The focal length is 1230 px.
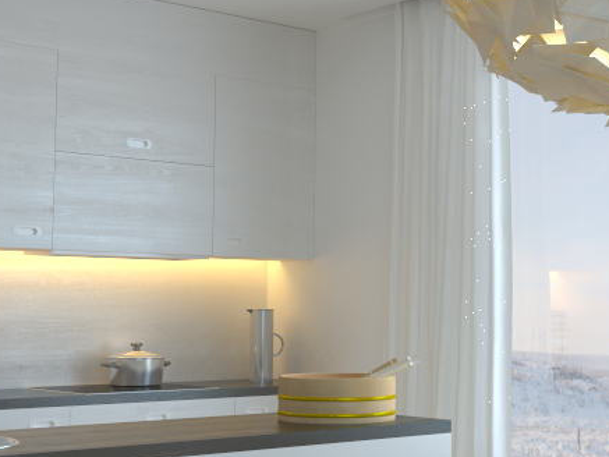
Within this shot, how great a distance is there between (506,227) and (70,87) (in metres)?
1.96

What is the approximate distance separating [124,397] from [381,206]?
4.82ft

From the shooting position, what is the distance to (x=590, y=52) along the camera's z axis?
1.73 metres

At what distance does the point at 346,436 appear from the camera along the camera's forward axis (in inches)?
143

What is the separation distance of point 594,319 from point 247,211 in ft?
6.00

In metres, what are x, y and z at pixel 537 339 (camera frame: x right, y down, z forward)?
(0.97, 0.46, 5.09)

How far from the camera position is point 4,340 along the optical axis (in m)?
5.56

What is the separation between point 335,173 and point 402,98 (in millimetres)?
621

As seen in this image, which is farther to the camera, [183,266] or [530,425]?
[183,266]

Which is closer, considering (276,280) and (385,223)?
(385,223)

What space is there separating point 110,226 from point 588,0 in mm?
4008

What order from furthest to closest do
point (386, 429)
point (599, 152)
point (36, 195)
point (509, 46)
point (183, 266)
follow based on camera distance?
point (183, 266) → point (36, 195) → point (599, 152) → point (386, 429) → point (509, 46)

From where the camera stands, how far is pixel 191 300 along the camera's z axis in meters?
6.16

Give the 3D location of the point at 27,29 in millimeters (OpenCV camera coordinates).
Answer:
(-1156, -833, 5264)

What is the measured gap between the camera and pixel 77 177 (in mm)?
5374

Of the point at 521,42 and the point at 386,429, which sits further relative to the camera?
the point at 386,429

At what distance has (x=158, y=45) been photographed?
566 centimetres

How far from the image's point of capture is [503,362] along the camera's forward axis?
5.05m

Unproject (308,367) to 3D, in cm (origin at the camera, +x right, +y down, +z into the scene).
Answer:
(2, 69, 614)

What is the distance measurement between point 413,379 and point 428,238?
621mm

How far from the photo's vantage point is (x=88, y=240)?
539 cm

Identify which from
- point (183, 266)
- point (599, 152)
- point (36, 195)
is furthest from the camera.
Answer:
point (183, 266)

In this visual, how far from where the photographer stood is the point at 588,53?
1.73 meters
